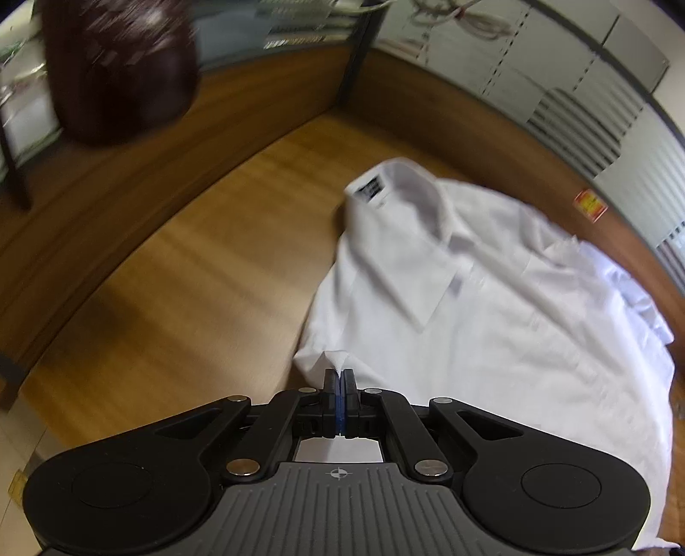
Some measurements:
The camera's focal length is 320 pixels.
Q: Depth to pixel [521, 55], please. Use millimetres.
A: It's 308 mm away.
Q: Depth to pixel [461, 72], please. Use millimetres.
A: It's 371 mm away.
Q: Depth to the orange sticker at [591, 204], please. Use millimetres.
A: It's 397 mm away.
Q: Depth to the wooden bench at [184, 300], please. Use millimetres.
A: It's 219 mm away.
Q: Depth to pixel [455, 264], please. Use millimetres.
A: It's 285 mm away.
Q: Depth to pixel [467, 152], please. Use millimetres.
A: It's 451 mm away.
